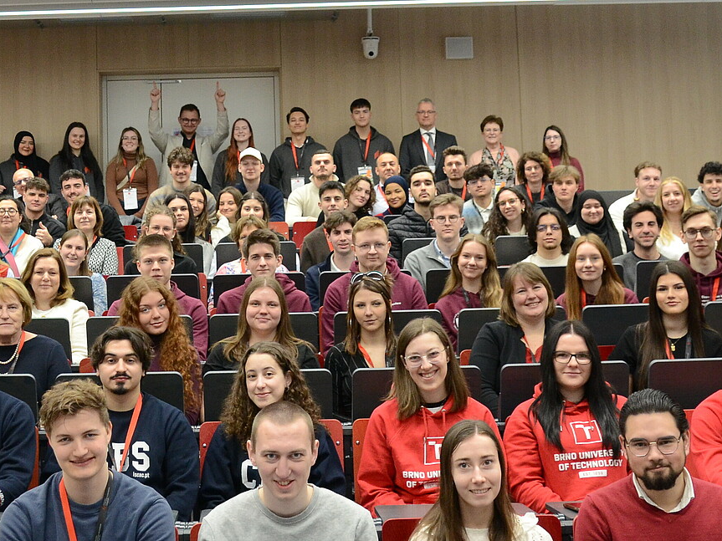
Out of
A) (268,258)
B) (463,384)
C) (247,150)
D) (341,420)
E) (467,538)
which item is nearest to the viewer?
(467,538)

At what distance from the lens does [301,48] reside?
10.1 metres

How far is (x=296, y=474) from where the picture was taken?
2566 millimetres

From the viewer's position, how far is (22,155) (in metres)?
9.40

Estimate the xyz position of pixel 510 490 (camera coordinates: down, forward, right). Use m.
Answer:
(0.66, 3.40, 0.44)

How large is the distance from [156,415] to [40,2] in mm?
5164

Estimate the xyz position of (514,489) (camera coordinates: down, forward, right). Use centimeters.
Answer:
(65, 337, 45)

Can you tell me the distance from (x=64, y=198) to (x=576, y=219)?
138 inches

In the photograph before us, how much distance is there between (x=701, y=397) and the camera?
395cm

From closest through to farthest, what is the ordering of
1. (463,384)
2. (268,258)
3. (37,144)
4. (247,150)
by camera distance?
1. (463,384)
2. (268,258)
3. (247,150)
4. (37,144)

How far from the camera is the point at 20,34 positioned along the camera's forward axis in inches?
392

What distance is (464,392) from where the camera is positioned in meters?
3.48

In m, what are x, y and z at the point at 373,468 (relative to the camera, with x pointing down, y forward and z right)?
(0.60, 3.37, 0.03)

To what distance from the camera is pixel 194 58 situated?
10.0 metres

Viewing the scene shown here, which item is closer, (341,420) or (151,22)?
(341,420)

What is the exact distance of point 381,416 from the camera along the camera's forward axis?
345 centimetres

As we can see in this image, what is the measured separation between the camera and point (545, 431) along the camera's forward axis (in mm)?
3396

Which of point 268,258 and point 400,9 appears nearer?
point 268,258

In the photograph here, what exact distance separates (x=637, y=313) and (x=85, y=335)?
234 cm

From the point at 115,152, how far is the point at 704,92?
17.7ft

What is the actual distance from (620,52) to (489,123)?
6.41ft

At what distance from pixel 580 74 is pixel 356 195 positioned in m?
3.96

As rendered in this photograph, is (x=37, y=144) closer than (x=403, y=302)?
No
